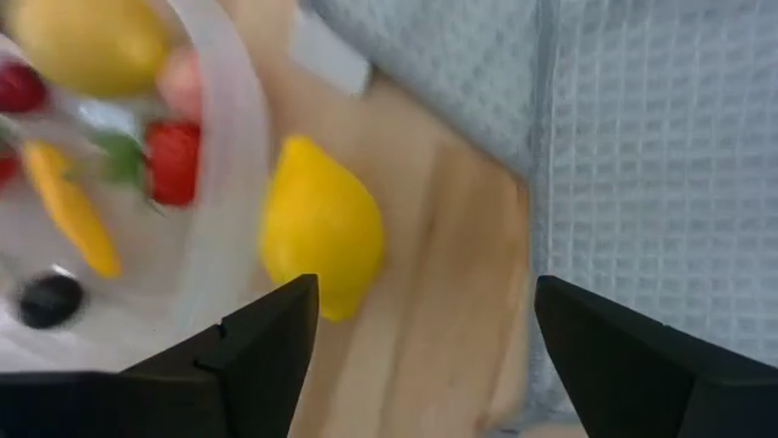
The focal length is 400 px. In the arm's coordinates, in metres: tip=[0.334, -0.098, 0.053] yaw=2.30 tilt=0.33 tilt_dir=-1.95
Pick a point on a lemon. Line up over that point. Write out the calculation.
Lemon: pixel (322, 225)
Where the gripper would land: (437, 261)
Offset right in the picture ≈ -0.034 m
Offset up in the picture ≈ 0.017 m
Picture right, in the arm's axes = (cos(yaw), sin(yaw)) = (cos(2.30), sin(2.30)) = (-0.666, 0.746)
Picture up, in the arm's axes = (-sin(yaw), cos(yaw)) = (-0.746, -0.666)
Move = offset right * picture right + offset up * picture up = -0.034 * (-0.666, 0.746) + 0.017 * (-0.746, -0.666) = (0.010, -0.037) m
New position = tip + move = (0.334, -0.098) + (0.010, -0.037) = (0.344, -0.135) m
Distance to move = sqrt(0.010^2 + (-0.037)^2) = 0.038 m
Lined up before moving (within 0.02 m)? 0.038 >= 0.02, so no
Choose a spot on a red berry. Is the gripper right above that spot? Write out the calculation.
Red berry: pixel (172, 135)
Where the gripper would land: (437, 261)
Offset right in the picture ≈ -0.090 m
Offset up in the picture ≈ 0.047 m
Picture right, in the arm's axes = (cos(yaw), sin(yaw)) = (cos(2.30), sin(2.30)) = (-0.666, 0.746)
Picture up, in the arm's axes = (-sin(yaw), cos(yaw)) = (-0.746, -0.666)
Move = offset right * picture right + offset up * picture up = -0.090 * (-0.666, 0.746) + 0.047 * (-0.746, -0.666) = (0.025, -0.098) m
New position = tip + move = (0.334, -0.098) + (0.025, -0.098) = (0.359, -0.196) m
Distance to move = sqrt(0.025^2 + (-0.098)^2) = 0.101 m
Lined up (within 0.02 m)? 0.101 >= 0.02, so no
